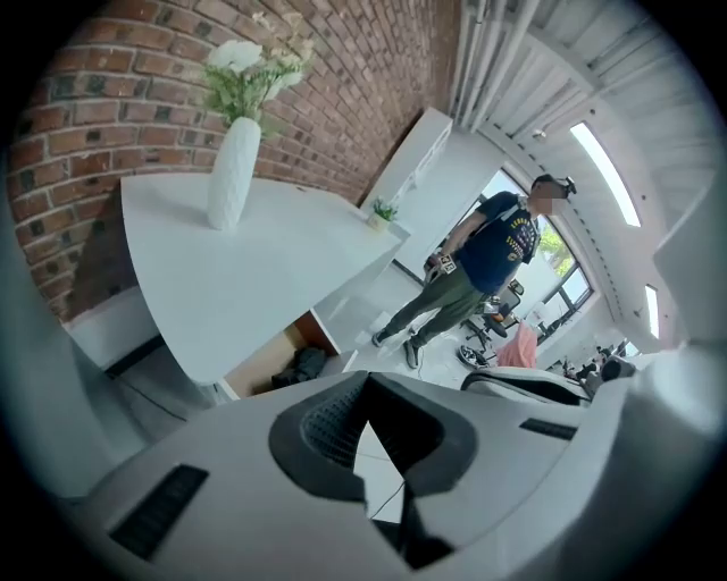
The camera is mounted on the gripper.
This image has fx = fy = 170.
Measure how much further back the point at (398, 334) is relative to the drawer at (320, 337).
Approximately 113.8 cm.

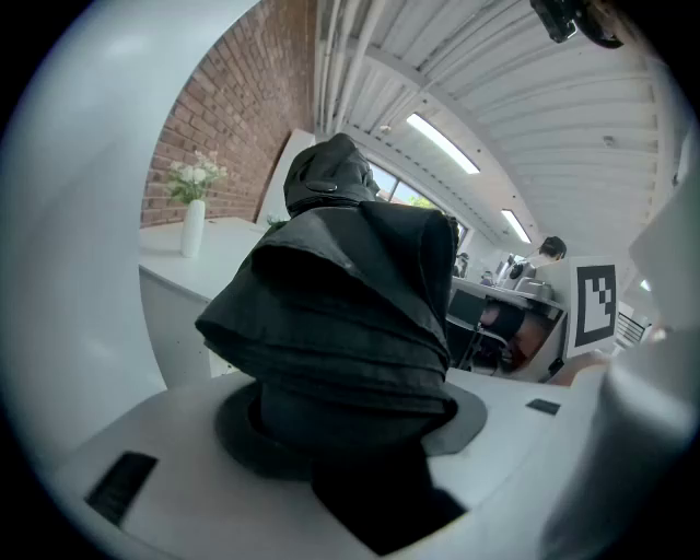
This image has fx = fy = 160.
Measure how much further back the point at (446, 197) is relative to the point at (432, 161).
Approximately 78.7 cm.

